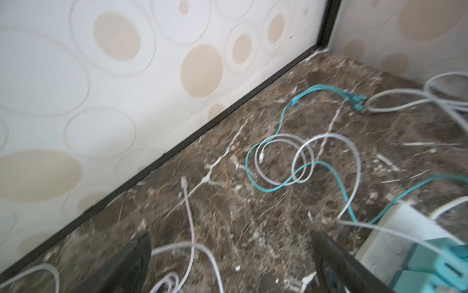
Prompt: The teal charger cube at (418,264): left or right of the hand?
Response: right

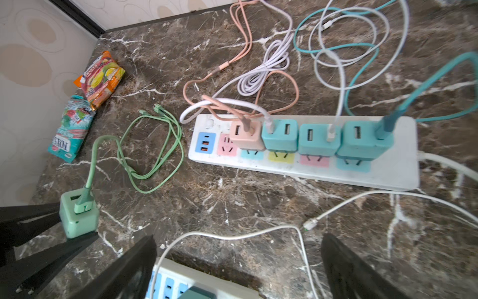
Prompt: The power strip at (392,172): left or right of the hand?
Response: right

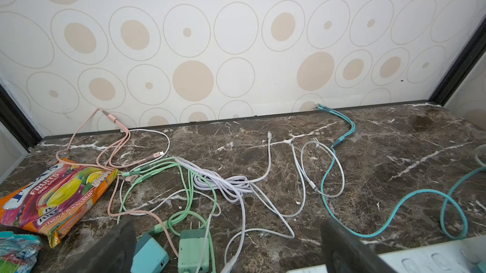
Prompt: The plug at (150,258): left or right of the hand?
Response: left

